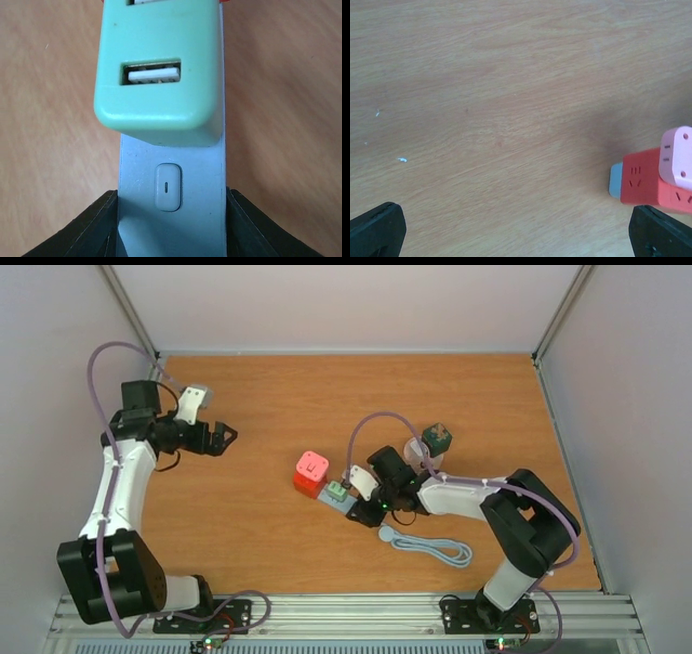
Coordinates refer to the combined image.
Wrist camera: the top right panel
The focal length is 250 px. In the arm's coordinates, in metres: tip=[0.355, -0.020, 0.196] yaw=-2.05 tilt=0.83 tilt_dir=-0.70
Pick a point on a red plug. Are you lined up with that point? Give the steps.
Red plug: pixel (652, 185)
Going straight down, the gripper lands at: (478, 219)
Gap right in the picture ≈ 0.160 m
Gap up in the picture ≈ 0.032 m
Picture right, in the arm's axes = (cos(yaw), sin(yaw)) = (cos(-2.05), sin(-2.05)) = (-0.461, -0.887)
Picture up, in the arm's axes = (-sin(yaw), cos(yaw)) = (0.887, -0.461)
Move = gap right · picture right + gap up · picture up = 0.160 · (-0.461, -0.887) + 0.032 · (0.887, -0.461) = (-0.045, -0.157) m
Goal = tip + move = (0.355, -0.020) + (-0.045, -0.157) = (0.310, -0.177) m
Length of the move = √((-0.045)² + (-0.157)²) = 0.163 m
Lined up (within 0.02 m)? 0.163 ≥ 0.02, so no
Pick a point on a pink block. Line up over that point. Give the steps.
Pink block: pixel (689, 161)
Going straight down, the gripper lands at: (478, 219)
Gap right in the picture ≈ 0.181 m
Gap up in the picture ≈ 0.051 m
Picture right, in the arm's axes = (cos(yaw), sin(yaw)) = (cos(-2.05), sin(-2.05)) = (-0.461, -0.887)
Picture up, in the arm's axes = (-sin(yaw), cos(yaw)) = (0.887, -0.461)
Move = gap right · picture right + gap up · picture up = 0.181 · (-0.461, -0.887) + 0.051 · (0.887, -0.461) = (-0.038, -0.184) m
Goal = tip + move = (0.355, -0.020) + (-0.038, -0.184) = (0.317, -0.204) m
Length of the move = √((-0.038)² + (-0.184)²) = 0.188 m
Lined up already (within 0.02 m)? 0.188 ≥ 0.02, so no
